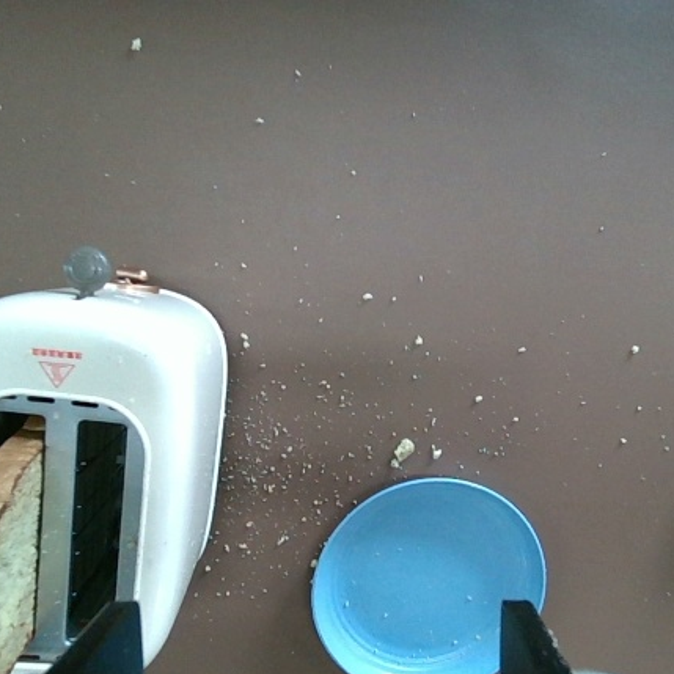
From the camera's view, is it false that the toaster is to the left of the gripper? No
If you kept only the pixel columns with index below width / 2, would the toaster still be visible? Yes
